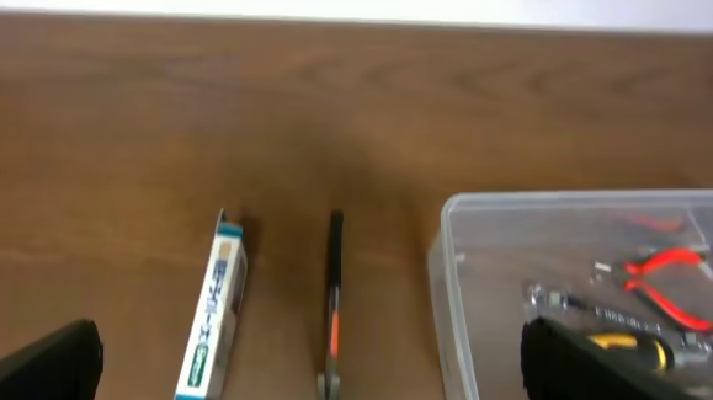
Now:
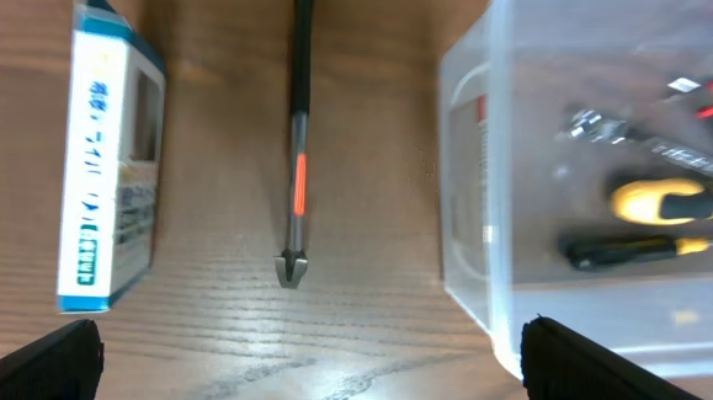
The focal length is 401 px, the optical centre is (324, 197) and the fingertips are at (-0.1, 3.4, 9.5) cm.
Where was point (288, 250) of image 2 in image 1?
[328, 374]
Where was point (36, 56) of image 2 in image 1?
[169, 251]
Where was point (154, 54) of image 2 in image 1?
[246, 250]
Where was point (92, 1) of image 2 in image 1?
[223, 219]
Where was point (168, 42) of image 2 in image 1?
[251, 244]
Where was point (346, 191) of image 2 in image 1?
[369, 345]
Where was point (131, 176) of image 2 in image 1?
[227, 320]
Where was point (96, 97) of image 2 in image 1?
[219, 268]
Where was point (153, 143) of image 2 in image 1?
[237, 306]
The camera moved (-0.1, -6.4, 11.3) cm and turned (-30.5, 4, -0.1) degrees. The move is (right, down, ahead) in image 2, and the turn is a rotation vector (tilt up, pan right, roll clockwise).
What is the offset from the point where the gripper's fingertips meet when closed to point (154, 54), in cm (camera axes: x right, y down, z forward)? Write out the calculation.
Same point in image 1: (246, 250)
Lens distortion: small
Corrected for the turn = (246, 250) rotated by (30.5, -4, 0.1) degrees = (209, 26)
Shift in x = 209 - 154 = 55 px
Pixels from centre = 209 - 324 = -115 px
Depth = (focal length * move right - pixels from centre * move ahead) / shift = (401 * (-0.1) - (-115) * 11.3) / 55 = (-40.1 - (-1299.5)) / 55 = 1259.4 / 55 = 22.9 cm
Right of the camera = (x - centre x) * depth / focal length = (154 - 324) * 22.9 / 401 = -9.7 cm
Down from the camera = (y - centre y) * depth / focal length = (54 - 197) * 22.9 / 401 = -8.2 cm
From the fingertips = (right, down, depth) - fingertips = (-9.7, -8.2, 22.9) - (-0.1, 3.4, 9.5) = (-9.6, -11.6, 13.4) cm
Would the fingertips close on that exact spot? no
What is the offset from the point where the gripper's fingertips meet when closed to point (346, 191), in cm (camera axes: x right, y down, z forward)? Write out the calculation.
Same point in image 1: (369, 345)
Lens distortion: small
Corrected for the turn = (369, 345) rotated by (30.5, -4, 0.1) degrees = (339, 124)
Shift in y = 124 - 191 = -67 px
Pixels from centre = 124 - 197 = -73 px
Depth = (focal length * move down - pixels from centre * move ahead) / shift = (401 * (-6.4) - (-73) * 11.3) / (-67) = (-2566.4 - (-824.9)) / (-67) = -1741.5 / (-67) = 26.0 cm
Right of the camera = (x - centre x) * depth / focal length = (346 - 324) * 26.0 / 401 = 1.4 cm
Down from the camera = (y - centre y) * depth / focal length = (191 - 197) * 26.0 / 401 = -0.4 cm
From the fingertips = (right, down, depth) - fingertips = (1.4, -0.4, 26.0) - (-0.1, 3.4, 9.5) = (1.5, -3.8, 16.5) cm
Would the fingertips close on that exact spot? no
